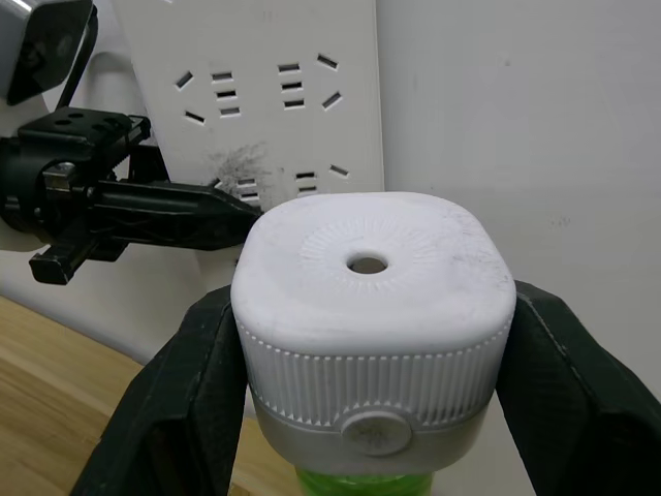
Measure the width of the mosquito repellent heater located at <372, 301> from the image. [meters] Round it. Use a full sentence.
To fit around the mosquito repellent heater located at <372, 301>, the fingers should spread 0.05 meters.
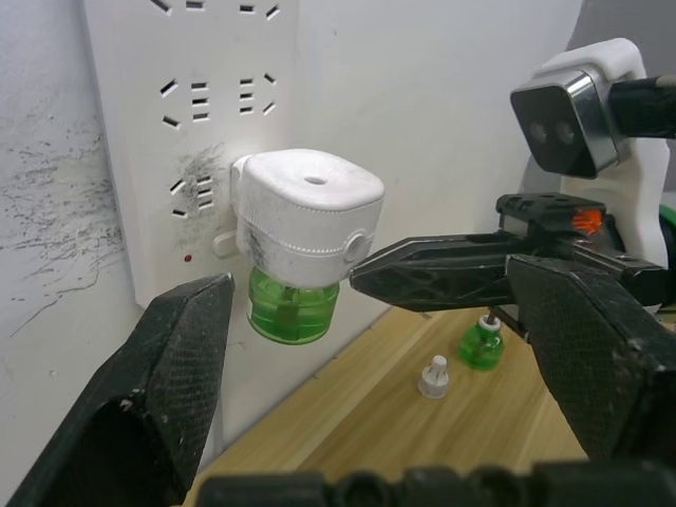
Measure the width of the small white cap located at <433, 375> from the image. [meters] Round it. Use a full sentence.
To fit around the small white cap located at <433, 375>, the fingers should spread 0.03 meters.
